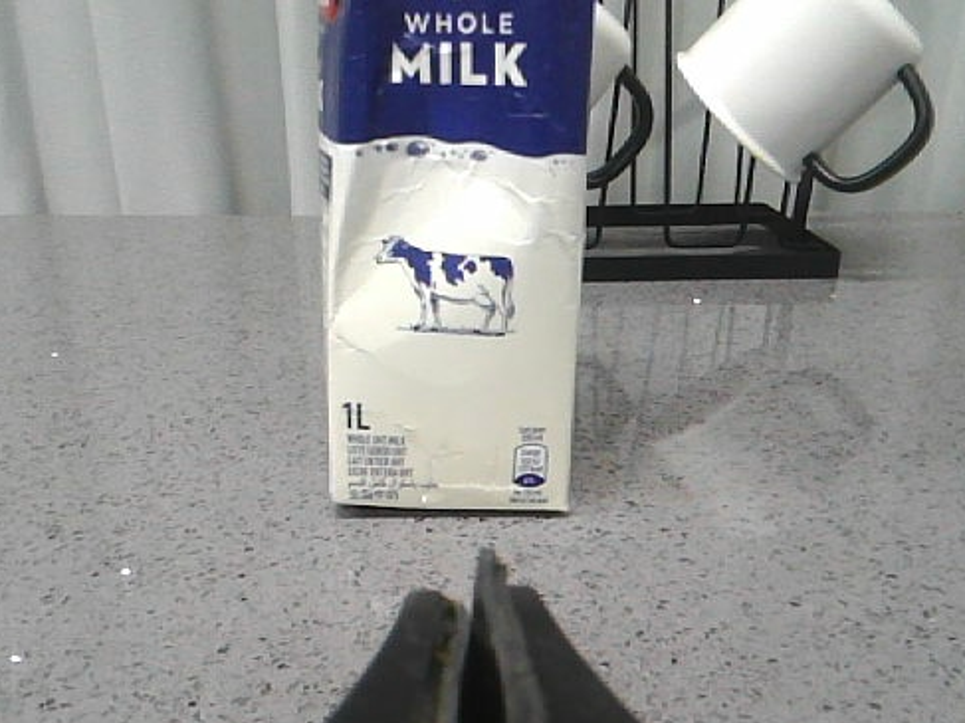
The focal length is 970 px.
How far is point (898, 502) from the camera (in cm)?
31.0
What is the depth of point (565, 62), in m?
0.244
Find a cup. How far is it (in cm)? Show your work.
Position in the image: (787, 70)
Opposite edges: (698, 96), (928, 96)
Apparent size = 928 − 698 = 230 px
Actual size ≈ 10.8 cm
Depth = focal length × actual size ÷ apparent size = 970 × 10.8 ÷ 230 = 45.5 cm
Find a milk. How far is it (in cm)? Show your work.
Position in the image: (452, 123)
Opposite edges: (323, 255), (579, 255)
Apparent size = 579 − 323 = 256 px
Actual size ≈ 7.0 cm
Depth = focal length × actual size ÷ apparent size = 970 × 7.0 ÷ 256 = 26.5 cm
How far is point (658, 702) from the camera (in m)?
0.225
